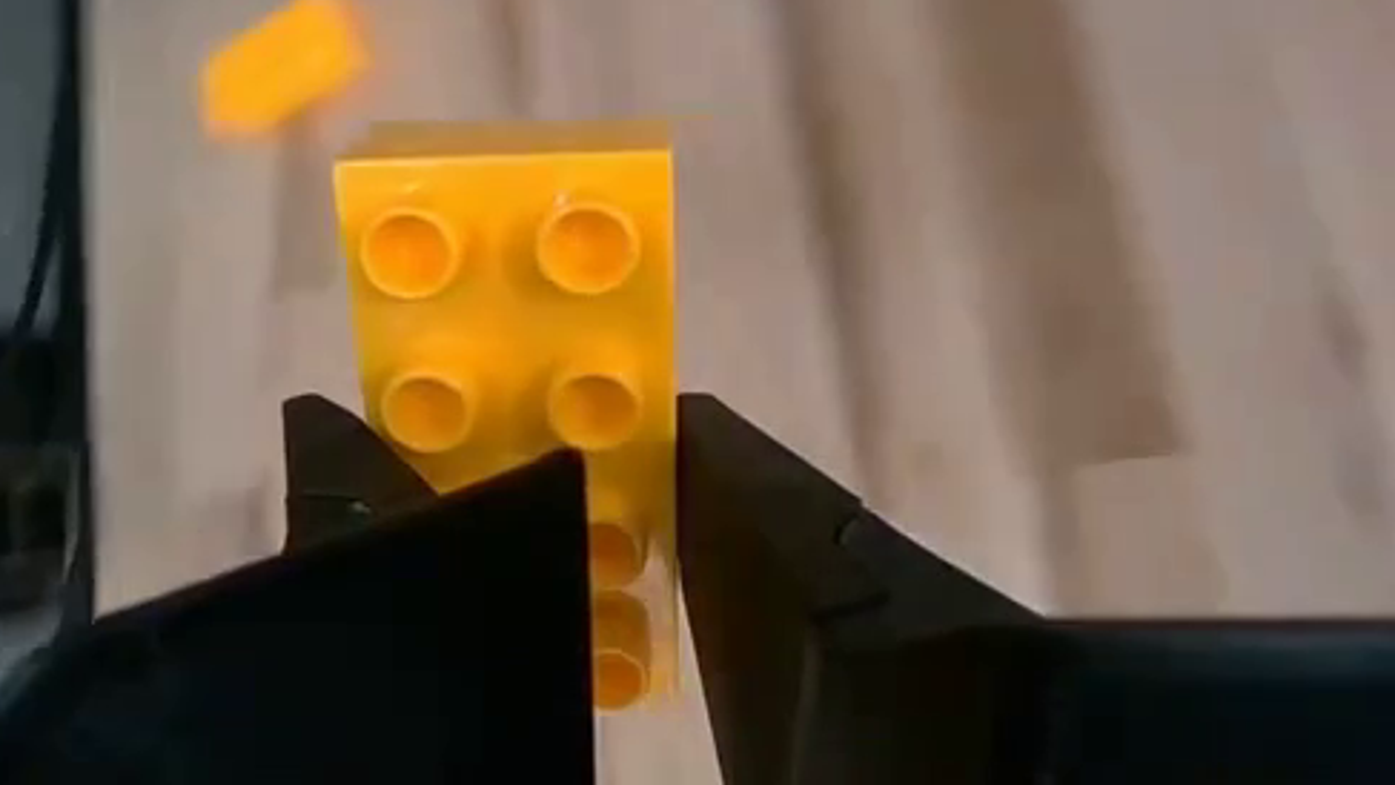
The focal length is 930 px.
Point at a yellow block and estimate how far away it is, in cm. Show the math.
Position in the image: (293, 58)
Endpoints: (204, 106), (354, 22)
Size in pixels = sqrt((354 - 204)^2 + (106 - 22)^2) = 172 px
Real size: about 6.9 cm
Distance = focal length * real size / size in pixels = 930 * 6.9 / 172 = 37.3 cm
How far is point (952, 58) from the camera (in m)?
0.28
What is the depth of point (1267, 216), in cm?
24.5
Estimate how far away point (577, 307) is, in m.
0.09
